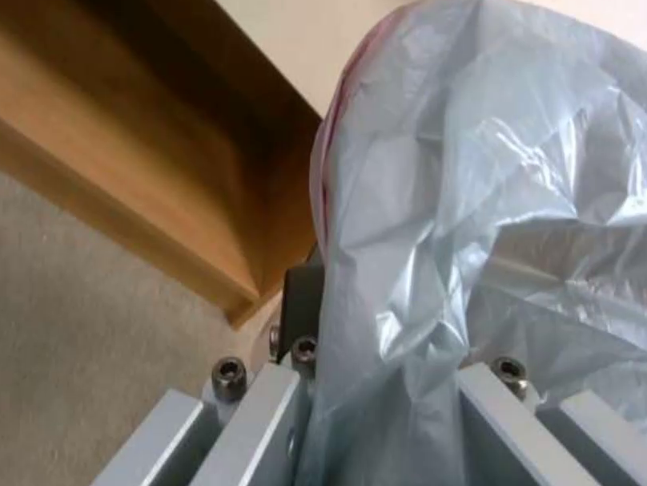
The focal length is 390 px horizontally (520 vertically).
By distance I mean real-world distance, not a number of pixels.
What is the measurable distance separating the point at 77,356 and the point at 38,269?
7.8 cm

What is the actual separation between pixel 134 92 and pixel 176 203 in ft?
0.40

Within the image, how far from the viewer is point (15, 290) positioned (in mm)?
361

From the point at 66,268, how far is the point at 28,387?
0.327 ft

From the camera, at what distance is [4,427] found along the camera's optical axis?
32.1cm

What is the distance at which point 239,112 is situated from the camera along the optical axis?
0.66 metres

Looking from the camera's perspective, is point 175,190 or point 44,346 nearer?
point 44,346

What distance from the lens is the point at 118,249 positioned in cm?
45.7

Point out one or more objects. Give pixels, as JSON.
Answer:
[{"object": "bag", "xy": [499, 200]}]

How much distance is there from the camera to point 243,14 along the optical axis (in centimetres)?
30.5

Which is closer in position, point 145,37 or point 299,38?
point 299,38

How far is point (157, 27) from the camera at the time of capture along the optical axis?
1.880 ft

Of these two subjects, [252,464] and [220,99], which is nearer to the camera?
[252,464]

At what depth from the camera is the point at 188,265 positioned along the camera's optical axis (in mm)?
488

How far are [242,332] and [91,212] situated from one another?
0.24 metres

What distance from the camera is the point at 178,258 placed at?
0.48 m

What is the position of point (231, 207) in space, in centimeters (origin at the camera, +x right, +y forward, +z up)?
(-13.1, 55.1, 3.8)

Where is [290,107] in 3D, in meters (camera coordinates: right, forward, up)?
(-0.059, 0.682, 0.177)
